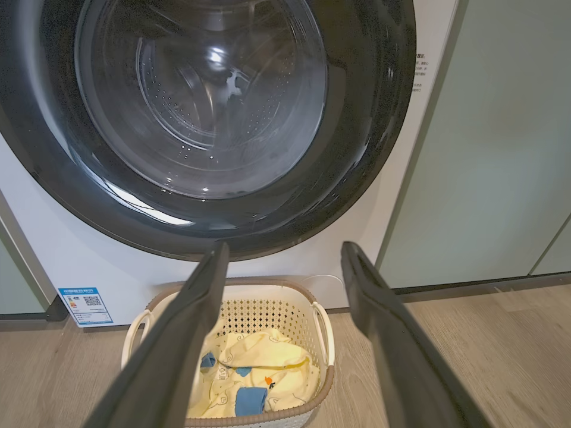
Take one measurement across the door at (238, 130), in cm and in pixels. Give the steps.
Actual size: about 45.9 cm
Edges: (1, 130), (399, 130)
Size in pixels = 399 - 1 = 398 px
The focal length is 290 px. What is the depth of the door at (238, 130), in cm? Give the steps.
Distance from the camera = focal length * actual size / size in pixels = 290 * 45.9 / 398 = 33.4 cm
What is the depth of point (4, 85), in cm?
29.1
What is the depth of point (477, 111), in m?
0.414
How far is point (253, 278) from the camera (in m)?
0.549
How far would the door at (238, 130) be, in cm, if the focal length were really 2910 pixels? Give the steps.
Distance from the camera = focal length * actual size / size in pixels = 2910 * 45.9 / 398 = 335.6 cm
